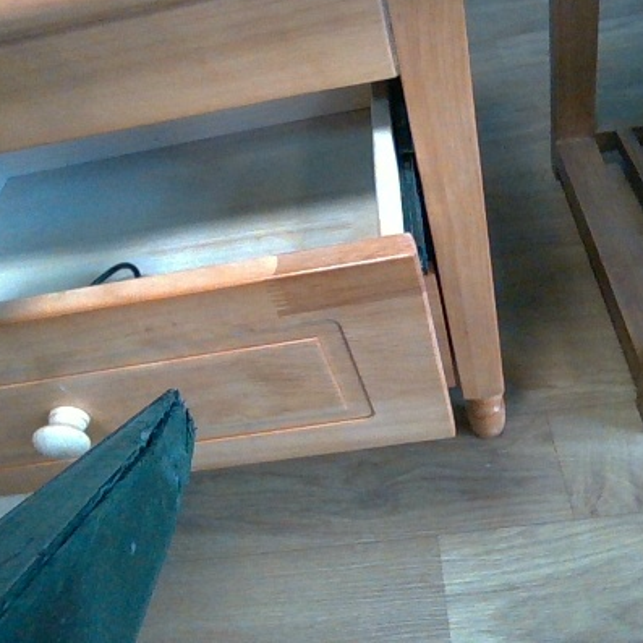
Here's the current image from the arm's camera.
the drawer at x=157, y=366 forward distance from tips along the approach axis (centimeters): 15
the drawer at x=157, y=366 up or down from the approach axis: down
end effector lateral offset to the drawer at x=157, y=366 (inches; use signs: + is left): 4
